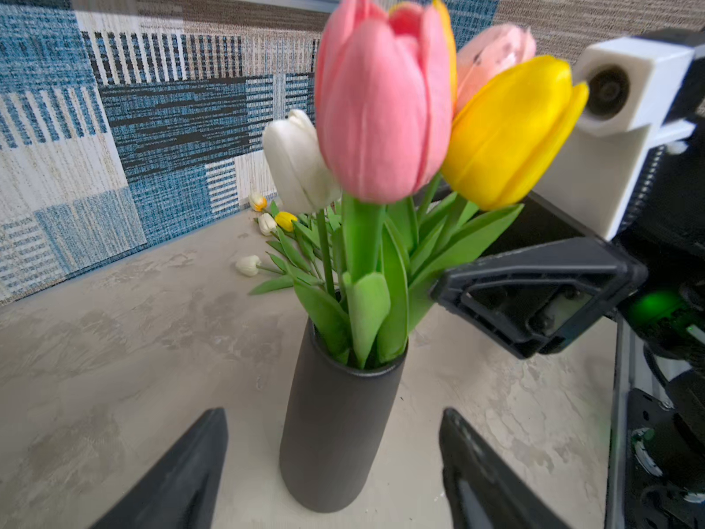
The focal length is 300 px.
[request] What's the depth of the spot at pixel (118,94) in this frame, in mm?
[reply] 414
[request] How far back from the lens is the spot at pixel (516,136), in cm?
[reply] 9.5
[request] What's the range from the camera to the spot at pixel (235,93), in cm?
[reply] 55.9
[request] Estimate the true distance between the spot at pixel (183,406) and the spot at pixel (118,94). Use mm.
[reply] 432
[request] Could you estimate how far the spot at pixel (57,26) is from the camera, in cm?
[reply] 33.2
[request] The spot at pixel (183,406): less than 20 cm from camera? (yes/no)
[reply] No.
